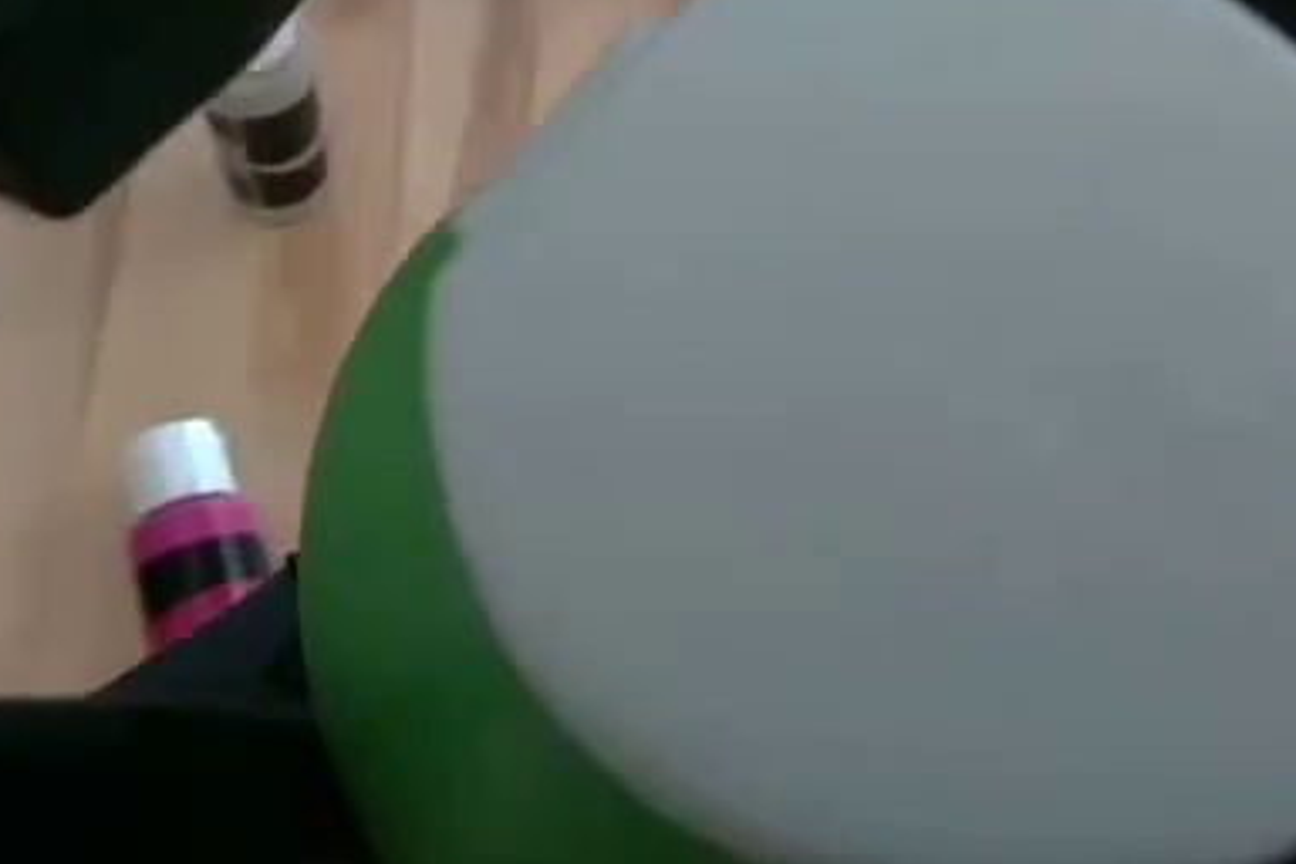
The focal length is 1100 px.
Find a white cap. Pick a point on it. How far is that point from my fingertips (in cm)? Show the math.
Where the fingertips would meet: pixel (725, 476), depth: about 10.9 cm
White cap: pixel (177, 467), depth: about 29.9 cm
Forward = object depth - fingertip depth = 29.9 - 10.9 = 19.0 cm
Right of the fingertips: about -13.1 cm
Down from the fingertips: about 3.0 cm
Straight-line distance = sqrt(forward^2 + right^2 + down^2) = sqrt(19.0^2 + (-13.1)^2 + 3.0^2) = 23.3 cm
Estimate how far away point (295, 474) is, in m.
0.33
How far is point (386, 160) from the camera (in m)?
0.38
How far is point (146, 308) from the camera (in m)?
0.34
